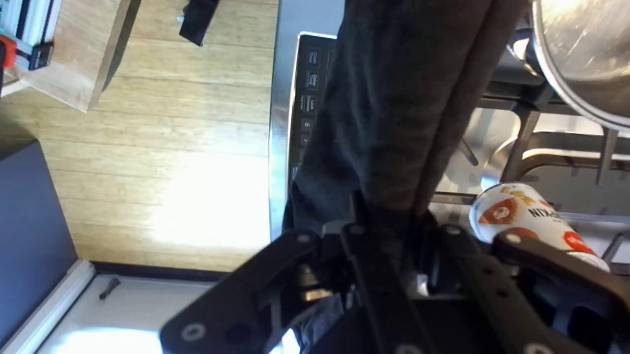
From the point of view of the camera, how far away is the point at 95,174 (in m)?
1.622

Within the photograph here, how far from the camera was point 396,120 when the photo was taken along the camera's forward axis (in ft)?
0.408

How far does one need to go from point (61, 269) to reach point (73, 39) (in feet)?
5.931

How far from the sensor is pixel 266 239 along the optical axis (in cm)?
177.7

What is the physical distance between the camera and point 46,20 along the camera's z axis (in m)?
0.497

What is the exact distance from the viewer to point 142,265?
75.86 inches

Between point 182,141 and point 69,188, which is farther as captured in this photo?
point 69,188

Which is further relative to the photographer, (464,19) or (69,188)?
(69,188)

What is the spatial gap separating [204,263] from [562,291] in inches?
77.25

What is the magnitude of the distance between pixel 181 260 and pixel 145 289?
12.50 inches

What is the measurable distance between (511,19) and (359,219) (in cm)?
8.1

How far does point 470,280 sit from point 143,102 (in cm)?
154.8

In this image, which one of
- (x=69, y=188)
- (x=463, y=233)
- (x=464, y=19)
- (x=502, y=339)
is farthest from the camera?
(x=69, y=188)

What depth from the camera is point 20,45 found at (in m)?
0.494

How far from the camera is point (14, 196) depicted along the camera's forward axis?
58.45 inches

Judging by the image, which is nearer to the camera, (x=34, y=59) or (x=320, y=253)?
(x=320, y=253)

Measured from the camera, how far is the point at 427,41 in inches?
4.38

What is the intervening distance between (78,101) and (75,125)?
1.117 metres

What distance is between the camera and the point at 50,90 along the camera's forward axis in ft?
1.852

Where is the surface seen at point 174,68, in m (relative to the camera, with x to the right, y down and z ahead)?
(-0.531, -0.410, 1.339)

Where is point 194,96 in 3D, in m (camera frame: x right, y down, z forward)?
(-0.477, -0.317, 1.395)

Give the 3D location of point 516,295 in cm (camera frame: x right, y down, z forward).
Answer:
(4.9, 2.9, 8.9)

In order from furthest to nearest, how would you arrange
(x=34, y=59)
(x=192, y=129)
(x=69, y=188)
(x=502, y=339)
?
(x=69, y=188), (x=192, y=129), (x=34, y=59), (x=502, y=339)
